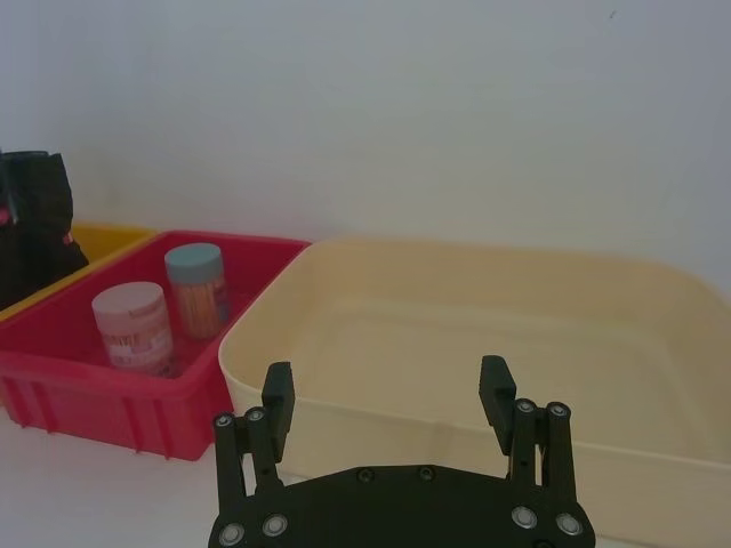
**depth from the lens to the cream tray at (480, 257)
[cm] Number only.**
40.6

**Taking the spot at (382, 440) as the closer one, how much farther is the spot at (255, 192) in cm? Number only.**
25.2

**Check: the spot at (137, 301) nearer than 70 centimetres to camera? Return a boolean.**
true

